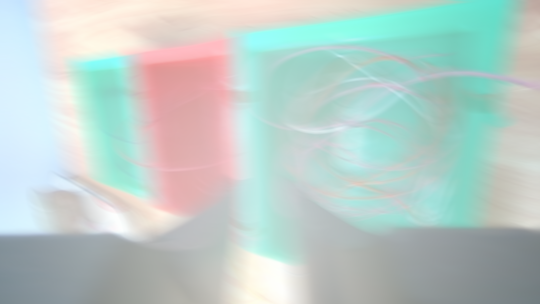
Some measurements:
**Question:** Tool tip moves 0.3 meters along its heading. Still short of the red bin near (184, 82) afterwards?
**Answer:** no

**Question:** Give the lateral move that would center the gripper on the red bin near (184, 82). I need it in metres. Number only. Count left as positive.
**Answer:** 0.078

